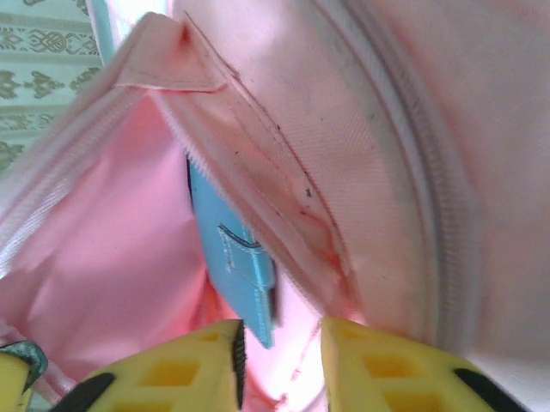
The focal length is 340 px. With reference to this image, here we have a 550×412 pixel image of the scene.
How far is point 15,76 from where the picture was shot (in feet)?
1.513

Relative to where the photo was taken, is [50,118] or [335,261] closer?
[335,261]

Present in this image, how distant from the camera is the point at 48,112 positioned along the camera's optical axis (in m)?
0.529

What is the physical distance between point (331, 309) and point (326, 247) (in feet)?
0.058

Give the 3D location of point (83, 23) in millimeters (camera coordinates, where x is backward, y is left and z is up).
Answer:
(-453, 265, 249)

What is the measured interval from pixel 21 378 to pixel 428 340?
14.9 cm

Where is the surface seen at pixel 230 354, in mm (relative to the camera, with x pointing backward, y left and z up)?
(-73, 10, -33)

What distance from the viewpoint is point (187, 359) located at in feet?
0.233

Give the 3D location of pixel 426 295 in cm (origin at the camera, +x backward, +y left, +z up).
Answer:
(-7.8, -3.5, -2.1)

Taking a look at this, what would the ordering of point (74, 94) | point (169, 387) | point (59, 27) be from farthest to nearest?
point (74, 94) → point (59, 27) → point (169, 387)

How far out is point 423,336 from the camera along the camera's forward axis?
8.2 cm

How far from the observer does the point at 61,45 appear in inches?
18.08

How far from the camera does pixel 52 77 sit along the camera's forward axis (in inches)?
19.27

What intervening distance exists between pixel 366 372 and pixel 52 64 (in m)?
0.582

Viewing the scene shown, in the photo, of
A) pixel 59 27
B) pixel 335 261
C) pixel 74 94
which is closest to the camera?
pixel 335 261

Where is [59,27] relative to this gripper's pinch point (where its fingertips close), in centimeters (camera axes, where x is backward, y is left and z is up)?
(-34.9, 29.2, 27.3)

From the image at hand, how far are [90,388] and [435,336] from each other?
0.240 feet

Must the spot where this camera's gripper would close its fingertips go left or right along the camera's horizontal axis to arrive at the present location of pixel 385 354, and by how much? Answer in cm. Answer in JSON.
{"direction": "right", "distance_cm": 2.2}

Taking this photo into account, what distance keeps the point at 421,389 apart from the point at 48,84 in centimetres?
60.8

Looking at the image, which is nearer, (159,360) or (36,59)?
(159,360)

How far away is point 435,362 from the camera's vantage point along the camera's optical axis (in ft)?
0.213

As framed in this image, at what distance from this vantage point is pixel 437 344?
7.9cm

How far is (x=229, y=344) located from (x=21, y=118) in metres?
0.608

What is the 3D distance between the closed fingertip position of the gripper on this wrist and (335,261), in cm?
2.6

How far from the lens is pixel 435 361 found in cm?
6.5

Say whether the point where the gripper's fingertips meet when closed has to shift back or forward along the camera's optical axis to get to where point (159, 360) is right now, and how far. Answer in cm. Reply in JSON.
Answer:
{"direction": "back", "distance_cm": 2.3}

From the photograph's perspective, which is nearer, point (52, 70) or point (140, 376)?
point (140, 376)
